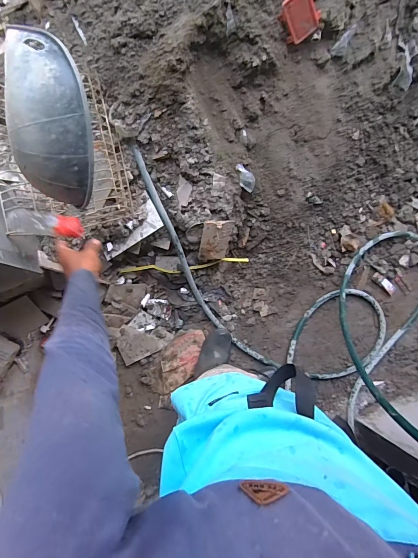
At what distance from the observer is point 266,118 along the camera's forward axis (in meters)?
1.096

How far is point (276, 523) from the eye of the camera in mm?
233

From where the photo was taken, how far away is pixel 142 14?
89.7 centimetres

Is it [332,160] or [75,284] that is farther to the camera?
[332,160]

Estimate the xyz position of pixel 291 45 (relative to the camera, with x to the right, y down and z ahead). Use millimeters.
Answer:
(247, -708, 1012)

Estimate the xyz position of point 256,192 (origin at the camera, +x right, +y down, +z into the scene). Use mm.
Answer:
(167, -311, 1203)

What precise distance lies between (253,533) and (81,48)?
133.2cm

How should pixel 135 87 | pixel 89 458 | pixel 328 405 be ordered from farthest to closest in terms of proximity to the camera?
pixel 328 405, pixel 135 87, pixel 89 458

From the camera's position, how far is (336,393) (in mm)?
1425

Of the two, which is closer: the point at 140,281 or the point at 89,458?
the point at 89,458

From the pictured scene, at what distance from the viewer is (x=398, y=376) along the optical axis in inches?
57.00

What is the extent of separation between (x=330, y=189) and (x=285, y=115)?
36.1 cm

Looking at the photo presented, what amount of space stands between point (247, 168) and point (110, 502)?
3.495ft

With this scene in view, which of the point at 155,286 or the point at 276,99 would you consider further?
the point at 155,286

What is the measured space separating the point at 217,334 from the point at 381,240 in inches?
31.62

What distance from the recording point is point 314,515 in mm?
244

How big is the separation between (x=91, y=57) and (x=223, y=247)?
740mm

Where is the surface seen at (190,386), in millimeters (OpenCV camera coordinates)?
(-32, 175, 561)

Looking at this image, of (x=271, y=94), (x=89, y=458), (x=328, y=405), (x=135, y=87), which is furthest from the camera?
(x=328, y=405)

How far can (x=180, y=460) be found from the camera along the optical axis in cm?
42.9

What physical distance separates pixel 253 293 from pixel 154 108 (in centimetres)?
80.6

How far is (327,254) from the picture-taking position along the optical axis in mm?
1446

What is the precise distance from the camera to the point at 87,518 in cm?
20.2
